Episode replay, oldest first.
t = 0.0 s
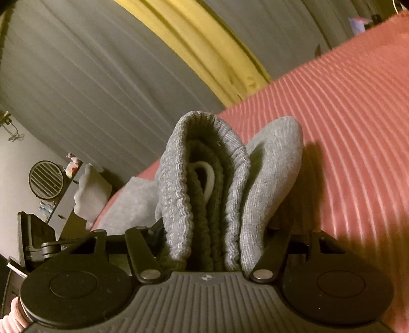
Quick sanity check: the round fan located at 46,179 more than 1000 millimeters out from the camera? yes
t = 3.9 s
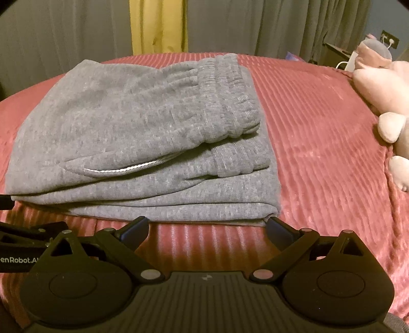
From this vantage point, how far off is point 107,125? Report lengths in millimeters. 179
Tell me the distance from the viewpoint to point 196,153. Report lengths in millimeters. 162
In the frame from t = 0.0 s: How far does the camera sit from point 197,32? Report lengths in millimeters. 796
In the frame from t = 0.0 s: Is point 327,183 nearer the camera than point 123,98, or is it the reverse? point 327,183
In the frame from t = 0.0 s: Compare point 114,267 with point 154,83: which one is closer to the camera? point 114,267
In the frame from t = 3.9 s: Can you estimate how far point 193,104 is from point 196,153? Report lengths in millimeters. 51
